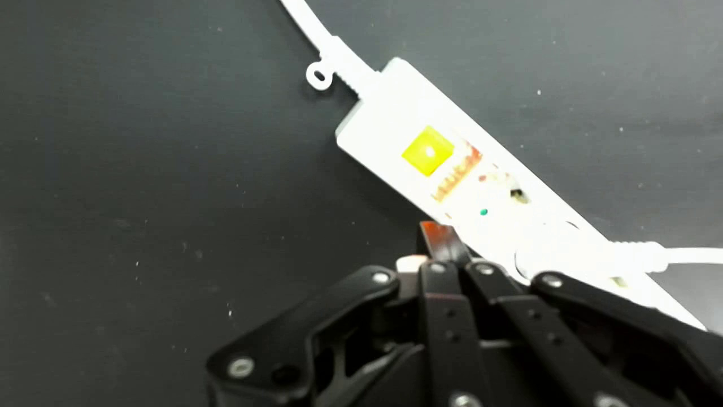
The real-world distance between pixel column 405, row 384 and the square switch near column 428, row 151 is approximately 15.8 centimeters.
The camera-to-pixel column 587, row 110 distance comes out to 23.5 centimeters.
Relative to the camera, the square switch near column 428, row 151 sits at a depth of 22.5 centimeters.
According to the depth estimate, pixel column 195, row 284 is 26.2 centimeters from the camera.
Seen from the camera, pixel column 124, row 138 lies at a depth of 22.7 centimeters.
